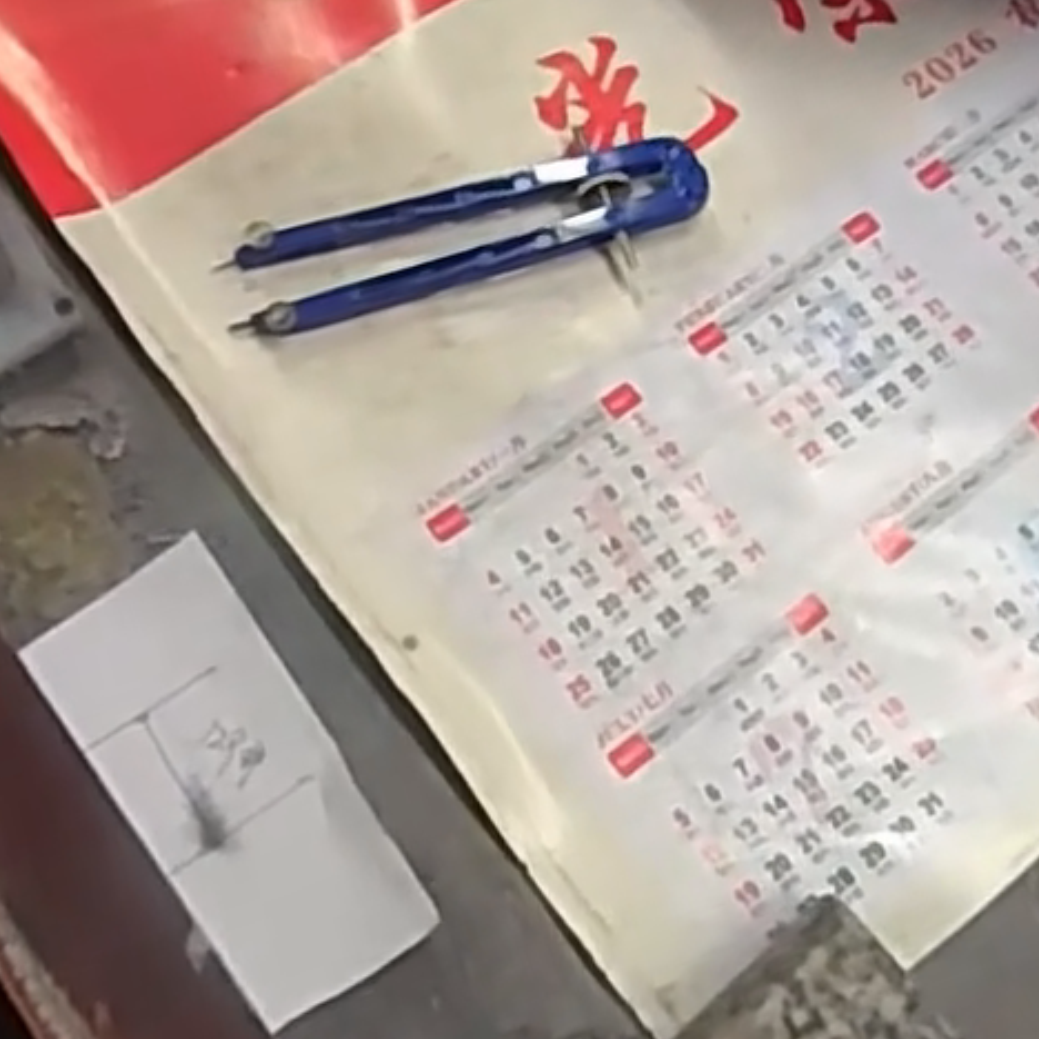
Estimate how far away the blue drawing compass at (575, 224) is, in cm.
37.8
